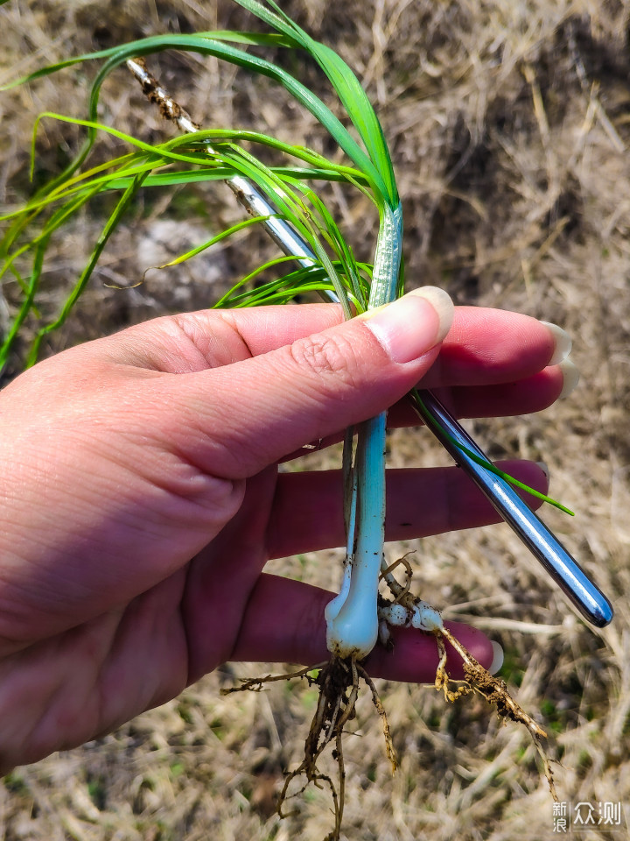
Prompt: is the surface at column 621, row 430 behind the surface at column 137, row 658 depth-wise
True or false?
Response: true

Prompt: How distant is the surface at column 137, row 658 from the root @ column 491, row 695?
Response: 78 millimetres

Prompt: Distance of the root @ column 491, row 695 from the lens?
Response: 165 millimetres

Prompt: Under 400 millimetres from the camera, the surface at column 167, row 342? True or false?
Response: true

